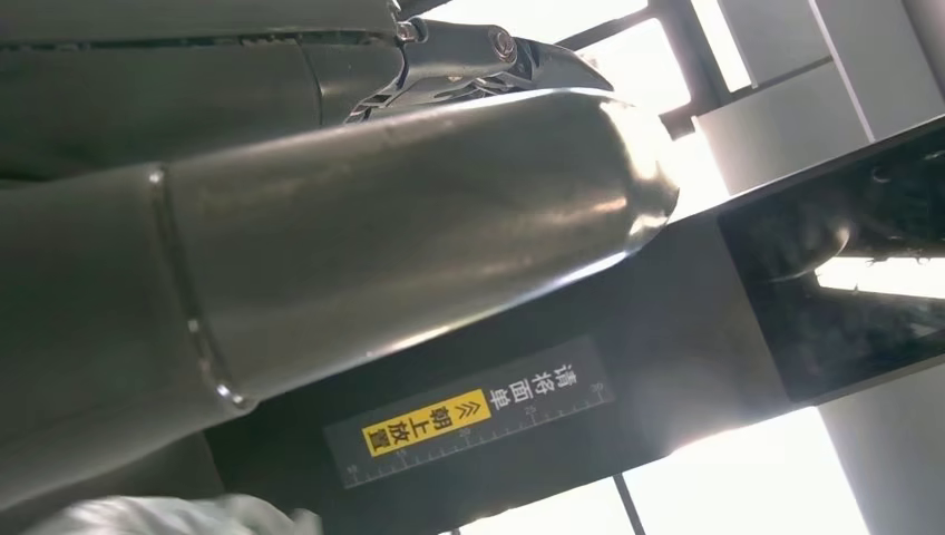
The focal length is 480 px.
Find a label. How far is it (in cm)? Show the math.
Location: (444, 417)
Edges: (366, 443), (486, 403)
Apparent size = sqrt((486 - 366)**2 + (443 - 403)**2) = 126 px
Real size ~ 9.4 cm
Depth = focal length * real size / apparent size = 480 * 9.4 / 126 = 35.8 cm
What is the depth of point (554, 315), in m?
0.330
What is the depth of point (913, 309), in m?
0.299
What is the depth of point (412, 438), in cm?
34.5
